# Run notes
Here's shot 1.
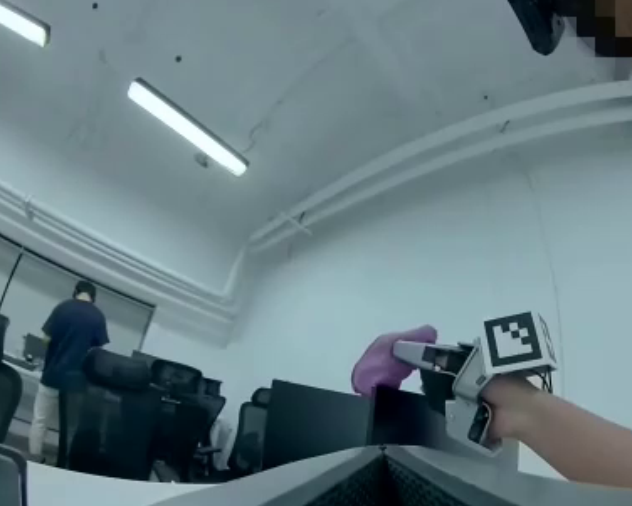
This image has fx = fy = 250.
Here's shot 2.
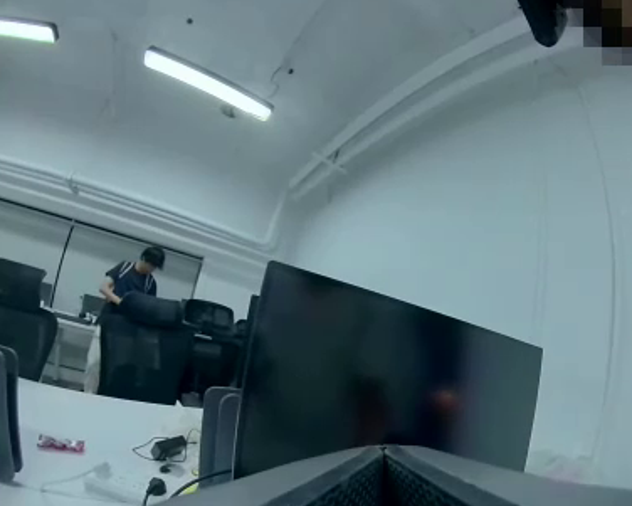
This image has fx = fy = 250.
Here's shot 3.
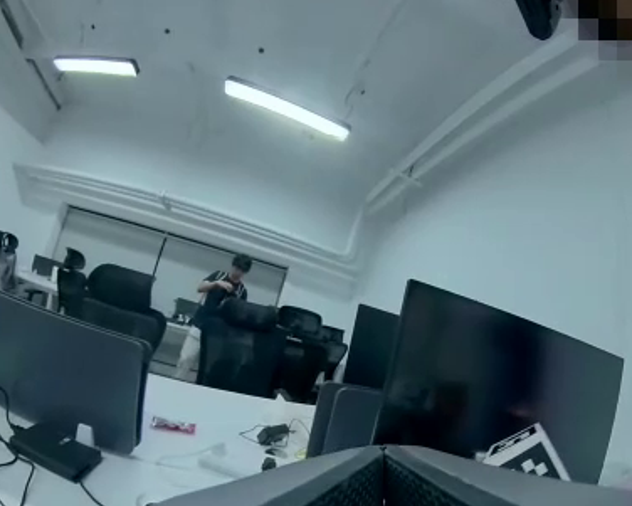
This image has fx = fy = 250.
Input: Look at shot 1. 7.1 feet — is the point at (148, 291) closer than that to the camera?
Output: no
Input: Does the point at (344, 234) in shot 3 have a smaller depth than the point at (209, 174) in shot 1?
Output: no
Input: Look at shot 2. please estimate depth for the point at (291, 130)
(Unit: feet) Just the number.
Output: 10.2
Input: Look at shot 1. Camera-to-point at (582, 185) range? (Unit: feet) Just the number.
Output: 3.5
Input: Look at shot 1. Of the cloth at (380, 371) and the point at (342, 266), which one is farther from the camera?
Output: point at (342, 266)
